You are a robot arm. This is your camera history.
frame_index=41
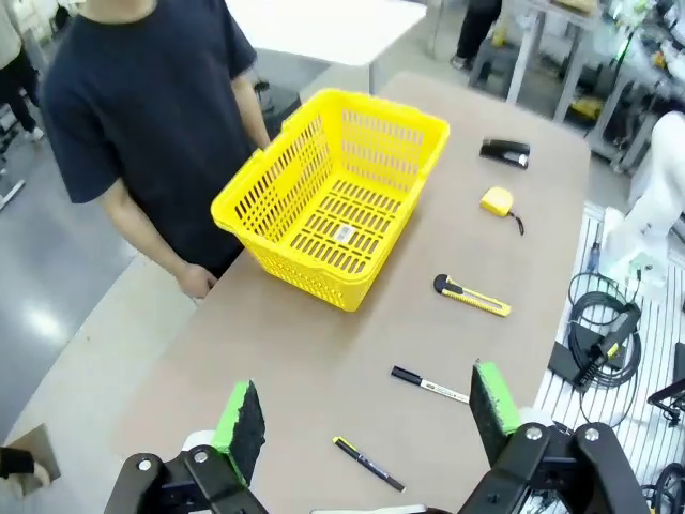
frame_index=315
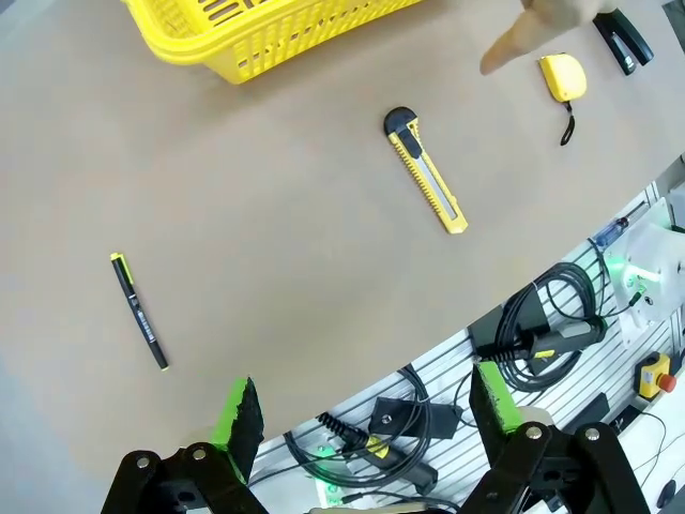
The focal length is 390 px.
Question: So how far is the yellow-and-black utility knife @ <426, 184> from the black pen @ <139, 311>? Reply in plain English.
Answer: 0.325 m

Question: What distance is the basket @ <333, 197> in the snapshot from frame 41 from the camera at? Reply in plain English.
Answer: That's 0.785 m.

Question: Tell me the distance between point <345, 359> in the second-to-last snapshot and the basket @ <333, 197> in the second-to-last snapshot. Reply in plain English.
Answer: Somewhere around 0.335 m.

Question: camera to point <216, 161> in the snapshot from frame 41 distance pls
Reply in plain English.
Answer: Roughly 0.741 m from the viewpoint.

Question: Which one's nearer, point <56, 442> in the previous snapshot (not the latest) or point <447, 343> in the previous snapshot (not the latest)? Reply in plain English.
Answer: The nearer one is point <447, 343> in the previous snapshot (not the latest).

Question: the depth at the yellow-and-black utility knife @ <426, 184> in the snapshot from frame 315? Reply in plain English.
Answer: Roughly 0.385 m from the viewpoint.

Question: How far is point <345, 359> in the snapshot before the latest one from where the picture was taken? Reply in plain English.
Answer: The camera is 0.614 m from point <345, 359> in the snapshot before the latest one.

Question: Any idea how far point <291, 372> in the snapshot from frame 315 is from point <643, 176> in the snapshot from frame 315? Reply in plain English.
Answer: I get 0.558 m.

